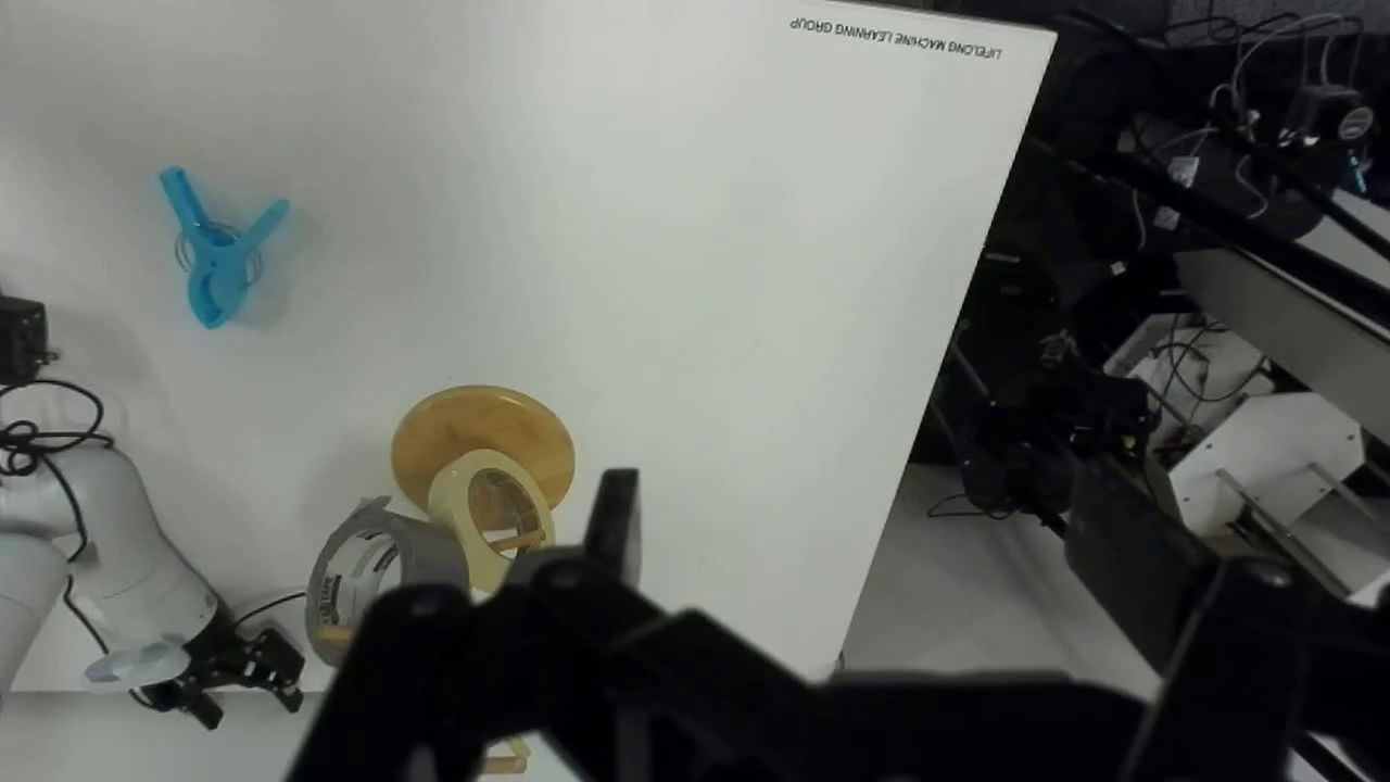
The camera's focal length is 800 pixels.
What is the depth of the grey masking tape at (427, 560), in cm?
51.5
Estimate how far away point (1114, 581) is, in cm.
14.2
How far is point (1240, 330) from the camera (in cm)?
124.8
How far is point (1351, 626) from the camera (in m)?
0.111
